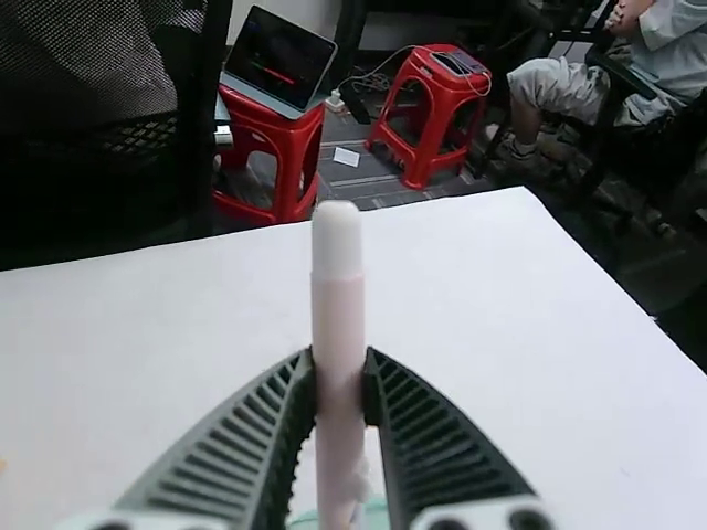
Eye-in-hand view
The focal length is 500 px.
Which of these two is further from the camera: pixel 268,248, pixel 402,35?
Options: pixel 268,248 | pixel 402,35
pixel 402,35
Determine whether pixel 619,205 is located at a distance greater than 6 feet from the camera.
Options: Yes | No
Yes
Give an estimate of the distance between pixel 268,248 and pixel 647,254.
Options: 7.3 feet | 4.9 feet
7.3 feet
Give me the depth of pixel 647,254.
Options: 11.8 feet | 4.7 feet | 18.6 feet | 7.4 feet
7.4 feet
Less than 20 feet between the lens and pixel 348,147?
Options: No | Yes
Yes
From this vantage point, how far off is pixel 172,417?
Options: 0.9 feet | 1.3 feet | 0.4 feet | 0.6 feet
1.3 feet
Where along the depth axis is pixel 217,488, counting from the camera?
Options: 0.1 feet | 0.3 feet | 0.6 feet | 1.2 feet
0.3 feet
how far apart pixel 619,205 and pixel 217,488
Options: 8.8 feet | 4.6 feet
8.8 feet
